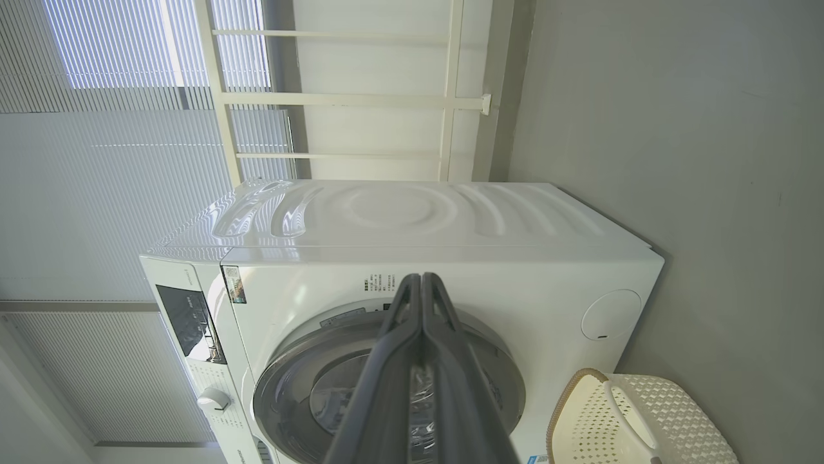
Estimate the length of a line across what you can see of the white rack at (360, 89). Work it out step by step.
Actual size: about 70.1 cm
Opposite edges: (212, 93), (456, 87)
Size in the image = sqrt((456 - 212)^2 + (93 - 87)^2) = 244 px
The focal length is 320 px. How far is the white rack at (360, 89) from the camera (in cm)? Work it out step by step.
Depth = focal length * actual size / size in the image = 320 * 70.1 / 244 = 91.9 cm
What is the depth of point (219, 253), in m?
0.430
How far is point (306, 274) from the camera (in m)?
0.418
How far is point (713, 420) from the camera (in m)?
0.390
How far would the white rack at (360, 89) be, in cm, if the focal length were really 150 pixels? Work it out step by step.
Depth = focal length * actual size / size in the image = 150 * 70.1 / 244 = 43.1 cm
